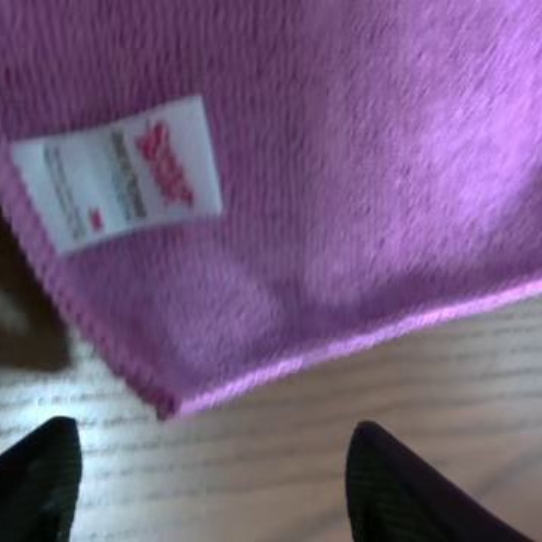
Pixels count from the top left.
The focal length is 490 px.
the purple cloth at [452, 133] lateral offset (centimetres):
6 to the right
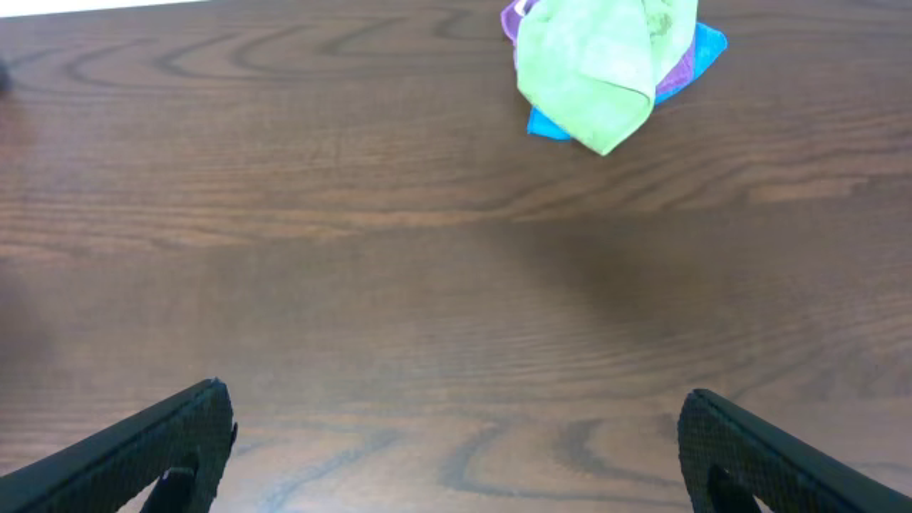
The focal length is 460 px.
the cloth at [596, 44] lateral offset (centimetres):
14 to the right
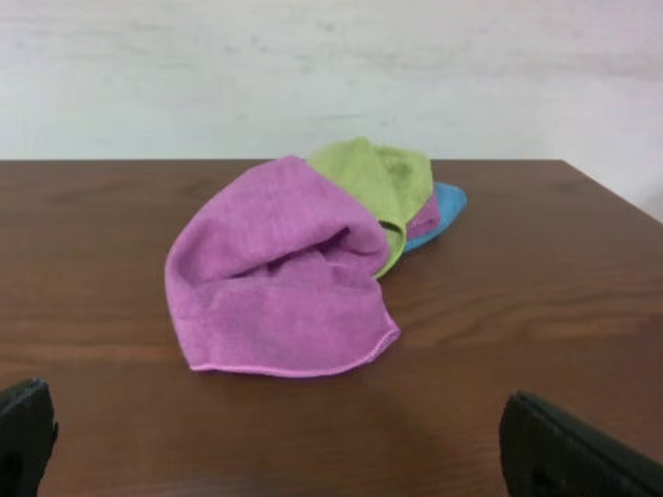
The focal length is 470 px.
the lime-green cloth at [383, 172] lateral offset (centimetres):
10 to the right
